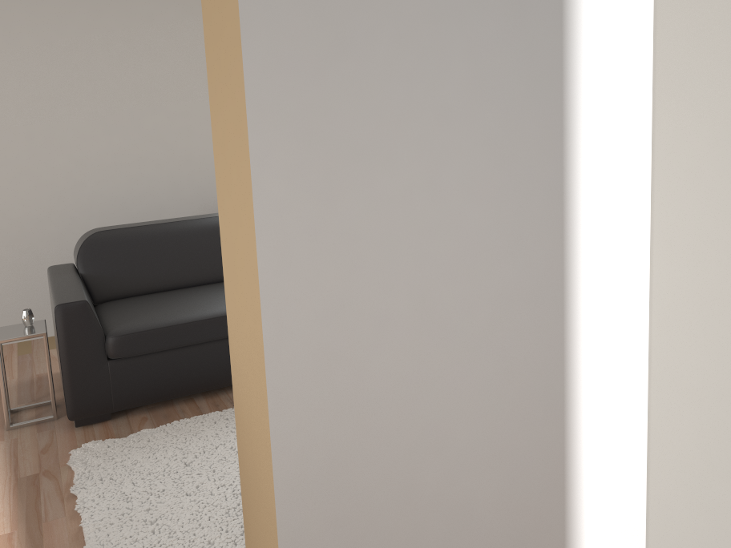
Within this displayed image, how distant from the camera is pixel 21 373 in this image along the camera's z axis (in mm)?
4303

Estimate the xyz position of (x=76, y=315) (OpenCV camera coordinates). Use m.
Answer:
(-1.39, 0.20, 3.41)

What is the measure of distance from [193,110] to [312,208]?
406cm

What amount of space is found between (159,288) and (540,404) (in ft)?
9.74

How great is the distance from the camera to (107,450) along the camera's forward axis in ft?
10.8

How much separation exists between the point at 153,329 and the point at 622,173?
2633 mm

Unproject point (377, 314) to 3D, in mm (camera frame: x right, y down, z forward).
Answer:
(24, 77, 1376)

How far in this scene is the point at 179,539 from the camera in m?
2.65

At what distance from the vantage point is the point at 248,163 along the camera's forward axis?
3.96 ft

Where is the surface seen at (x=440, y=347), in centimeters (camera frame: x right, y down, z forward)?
(15, 15, 146)

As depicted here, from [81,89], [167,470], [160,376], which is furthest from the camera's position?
[81,89]

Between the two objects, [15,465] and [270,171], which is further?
[15,465]

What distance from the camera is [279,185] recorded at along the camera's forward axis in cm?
123

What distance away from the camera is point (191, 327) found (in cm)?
365

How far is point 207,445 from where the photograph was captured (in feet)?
10.8

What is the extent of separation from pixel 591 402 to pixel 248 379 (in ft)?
2.64

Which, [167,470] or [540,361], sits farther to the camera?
[167,470]

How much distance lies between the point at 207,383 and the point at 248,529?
228 centimetres

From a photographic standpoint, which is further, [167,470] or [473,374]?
[167,470]

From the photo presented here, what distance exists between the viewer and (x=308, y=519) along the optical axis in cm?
140

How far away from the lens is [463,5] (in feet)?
4.31

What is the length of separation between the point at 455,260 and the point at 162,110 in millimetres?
4012

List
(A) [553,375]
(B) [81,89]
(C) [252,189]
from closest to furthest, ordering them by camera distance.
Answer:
(C) [252,189], (A) [553,375], (B) [81,89]
